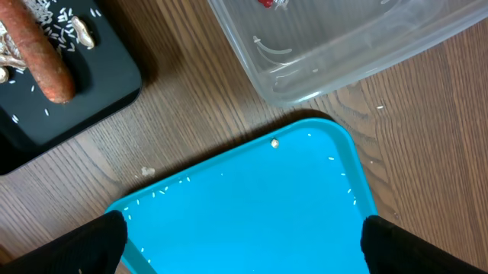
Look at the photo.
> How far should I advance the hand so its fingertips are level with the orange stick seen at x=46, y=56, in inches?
6.0 inches
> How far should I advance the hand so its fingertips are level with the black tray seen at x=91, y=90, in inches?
6.7 inches
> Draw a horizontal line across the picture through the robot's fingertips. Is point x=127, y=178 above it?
yes
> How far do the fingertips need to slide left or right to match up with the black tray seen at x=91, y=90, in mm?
left: 154 millimetres
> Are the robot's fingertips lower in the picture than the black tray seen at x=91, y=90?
yes
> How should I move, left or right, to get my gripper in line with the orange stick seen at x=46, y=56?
left
